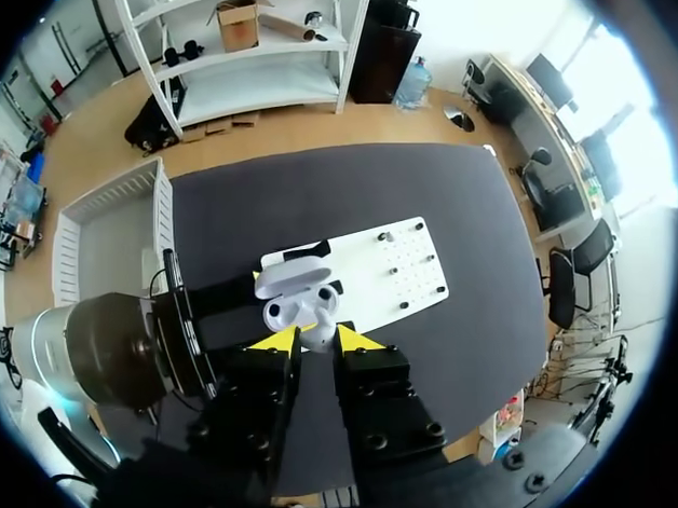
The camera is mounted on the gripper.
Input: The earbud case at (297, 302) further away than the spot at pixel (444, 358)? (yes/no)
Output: no
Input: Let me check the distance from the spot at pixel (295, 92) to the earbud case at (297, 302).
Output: The 3D distance between the spot at pixel (295, 92) and the earbud case at (297, 302) comes to 1.542 m.
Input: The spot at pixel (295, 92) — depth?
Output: The spot at pixel (295, 92) sits 1.202 m from the camera.
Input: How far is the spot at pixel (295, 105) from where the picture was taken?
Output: Along the camera's viewing axis, the spot at pixel (295, 105) is 1.359 m out.
